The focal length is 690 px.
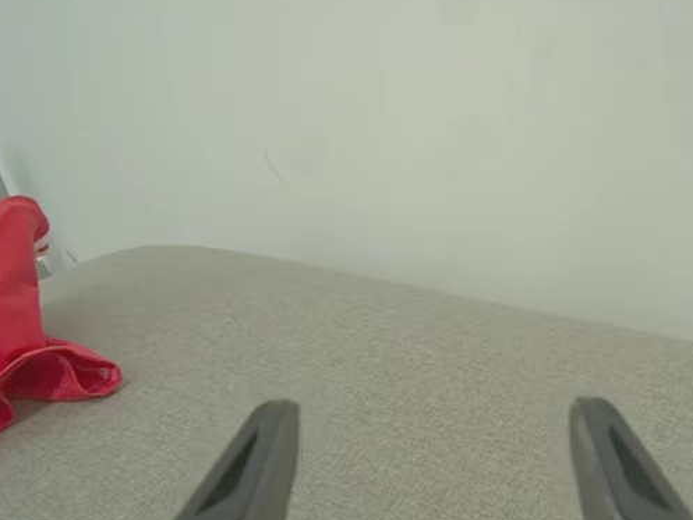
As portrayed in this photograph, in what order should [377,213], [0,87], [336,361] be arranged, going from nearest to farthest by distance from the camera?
[336,361]
[377,213]
[0,87]

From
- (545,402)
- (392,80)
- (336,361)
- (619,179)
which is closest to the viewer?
(545,402)

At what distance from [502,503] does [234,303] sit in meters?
0.265

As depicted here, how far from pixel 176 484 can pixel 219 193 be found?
520 millimetres

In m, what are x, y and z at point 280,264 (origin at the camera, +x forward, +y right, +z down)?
(0.554, -0.050, 0.004)

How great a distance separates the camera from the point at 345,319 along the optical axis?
1.422 feet

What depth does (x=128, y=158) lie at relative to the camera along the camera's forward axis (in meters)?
0.870

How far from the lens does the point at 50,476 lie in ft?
1.084

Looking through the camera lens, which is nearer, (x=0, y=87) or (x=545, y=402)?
(x=545, y=402)

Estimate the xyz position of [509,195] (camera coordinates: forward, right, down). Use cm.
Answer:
(57.1, 13.6, -5.4)

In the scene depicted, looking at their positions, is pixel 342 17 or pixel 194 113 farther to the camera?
pixel 194 113

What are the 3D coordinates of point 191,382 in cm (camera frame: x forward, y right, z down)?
(38.5, -8.3, 6.7)

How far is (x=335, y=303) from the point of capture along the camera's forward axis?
46.3 cm

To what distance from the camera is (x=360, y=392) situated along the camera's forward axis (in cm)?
34.9

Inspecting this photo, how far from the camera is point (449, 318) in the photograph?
42.2 centimetres

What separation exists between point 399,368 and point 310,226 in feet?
1.254

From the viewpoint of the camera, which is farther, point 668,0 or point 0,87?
point 0,87

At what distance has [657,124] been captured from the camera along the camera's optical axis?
47.5 centimetres

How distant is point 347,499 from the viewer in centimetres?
27.8

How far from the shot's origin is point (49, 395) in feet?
1.266

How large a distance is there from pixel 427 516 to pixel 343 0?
46.2cm

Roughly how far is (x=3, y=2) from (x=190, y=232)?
0.336m

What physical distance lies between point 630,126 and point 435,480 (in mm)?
328
